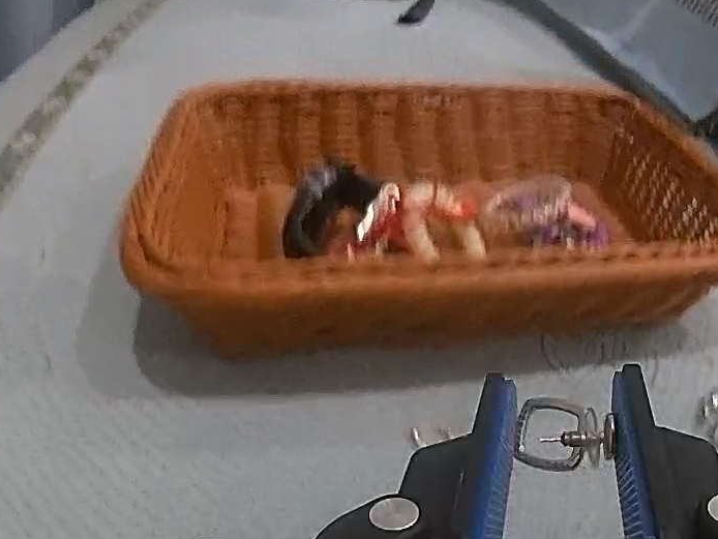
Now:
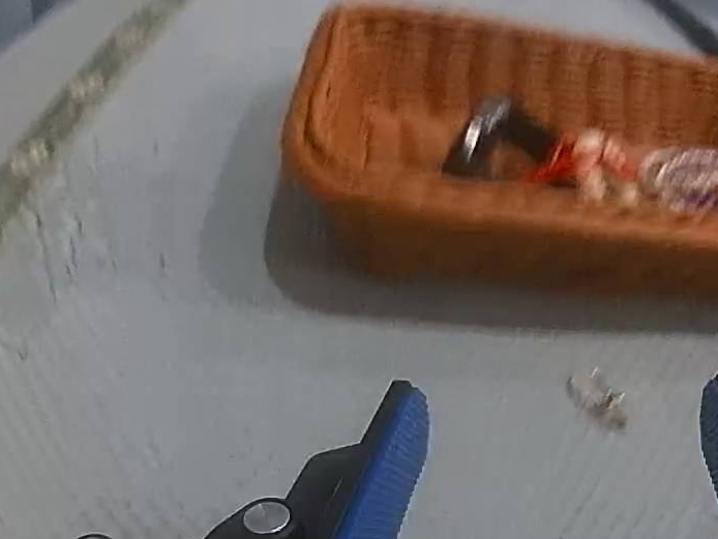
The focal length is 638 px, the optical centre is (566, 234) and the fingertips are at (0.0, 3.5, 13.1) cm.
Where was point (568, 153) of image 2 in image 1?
[398, 210]
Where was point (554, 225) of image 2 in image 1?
[372, 288]
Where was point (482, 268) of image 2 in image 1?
[319, 338]
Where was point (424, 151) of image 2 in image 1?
[274, 226]
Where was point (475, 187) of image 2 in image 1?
[286, 265]
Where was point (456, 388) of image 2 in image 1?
[308, 455]
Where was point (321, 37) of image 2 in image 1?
[165, 131]
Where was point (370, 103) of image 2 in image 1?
[229, 184]
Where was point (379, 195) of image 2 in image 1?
[202, 285]
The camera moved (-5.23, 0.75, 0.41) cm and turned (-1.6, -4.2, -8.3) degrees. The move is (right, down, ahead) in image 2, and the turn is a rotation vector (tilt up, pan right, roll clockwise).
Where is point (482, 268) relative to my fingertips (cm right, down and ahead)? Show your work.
Same point in image 1: (319, 338)
Lens distortion: too large to triangulate
Estimated depth ≈ 24.8 cm
Right of the camera = (x - centre x) · depth / focal length = (482 - 566) · 24.8 / 638 = -3.3 cm
Down from the camera = (y - centre y) · depth / focal length = (268 - 234) · 24.8 / 638 = 1.3 cm
Offset = (right, down, depth) - fingertips = (-3.3, 1.3, 24.8) - (0.0, 3.5, 13.1) = (-3.3, -2.2, 11.7) cm
If I closed now, would that point be between the fingertips? no
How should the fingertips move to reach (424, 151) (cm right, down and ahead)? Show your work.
Same point in image 1: (274, 226)
Lens distortion: too large to triangulate
Estimated depth ≈ 31.6 cm
Right of the camera ≈ -7.2 cm
Down from the camera ≈ -4.2 cm
Offset = (right, down, depth) - fingertips = (-7.2, -4.2, 31.6) - (0.0, 3.5, 13.1) = (-7.2, -7.7, 18.5) cm
If I closed now, would that point be between the fingertips? no
